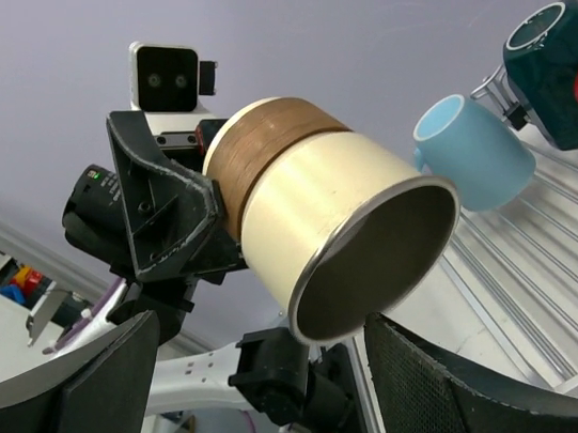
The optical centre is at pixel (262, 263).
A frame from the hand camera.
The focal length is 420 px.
Question: Could you work out the 3D offset from the gripper's fingertips to the light blue cup? Three numbers please, in inches, along the camera axes: x right, y down, z forward.
Answer: (7.6, -5.0, 9.5)

Question: Relative to the gripper's fingertips, what are the x, y and z of the mug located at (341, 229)? Camera axes x right, y down, z forward; units inches.
Answer: (1.0, -1.1, -0.9)

